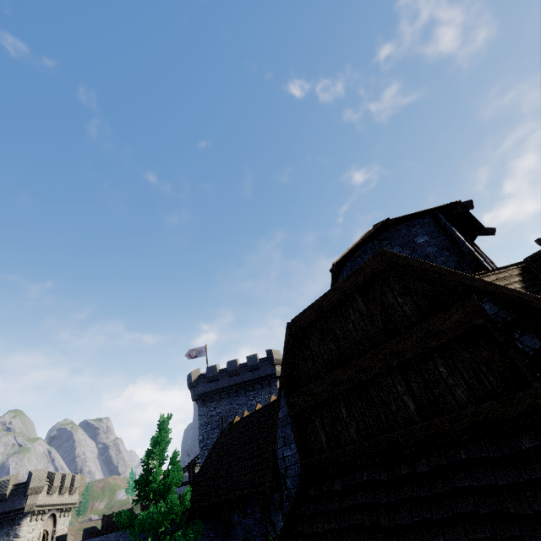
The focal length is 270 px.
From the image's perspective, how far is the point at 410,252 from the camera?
27.9ft

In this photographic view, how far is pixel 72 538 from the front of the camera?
3069cm

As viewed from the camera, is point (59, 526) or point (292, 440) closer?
point (292, 440)

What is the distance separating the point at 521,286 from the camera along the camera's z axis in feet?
20.9

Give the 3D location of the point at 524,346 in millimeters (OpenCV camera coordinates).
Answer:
(3151, 938, 3355)

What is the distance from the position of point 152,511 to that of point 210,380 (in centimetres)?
2252

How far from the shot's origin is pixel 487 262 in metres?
9.77

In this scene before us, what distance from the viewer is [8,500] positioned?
27094 mm

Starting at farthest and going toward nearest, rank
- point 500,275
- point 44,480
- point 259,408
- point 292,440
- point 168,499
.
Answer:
point 44,480 → point 259,408 → point 168,499 → point 500,275 → point 292,440

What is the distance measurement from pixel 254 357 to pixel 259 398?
14.7ft

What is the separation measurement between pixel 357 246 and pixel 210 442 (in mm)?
29104

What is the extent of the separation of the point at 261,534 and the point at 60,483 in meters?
36.2

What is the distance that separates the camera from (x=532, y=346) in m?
3.29

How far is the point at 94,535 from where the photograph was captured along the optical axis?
2759 cm

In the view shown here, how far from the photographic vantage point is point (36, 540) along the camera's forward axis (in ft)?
91.6

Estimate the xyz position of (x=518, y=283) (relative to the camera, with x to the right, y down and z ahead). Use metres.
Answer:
(5.94, 0.31, 6.47)

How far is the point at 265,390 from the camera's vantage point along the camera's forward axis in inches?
1235

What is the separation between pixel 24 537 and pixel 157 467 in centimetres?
2984

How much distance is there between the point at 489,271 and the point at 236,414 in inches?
1176

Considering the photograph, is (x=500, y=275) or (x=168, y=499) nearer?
(x=500, y=275)

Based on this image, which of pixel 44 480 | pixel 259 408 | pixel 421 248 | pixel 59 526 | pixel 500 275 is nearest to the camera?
pixel 500 275

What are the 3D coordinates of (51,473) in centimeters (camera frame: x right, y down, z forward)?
(-2458, 2286, 3042)

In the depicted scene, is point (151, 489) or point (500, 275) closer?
point (500, 275)
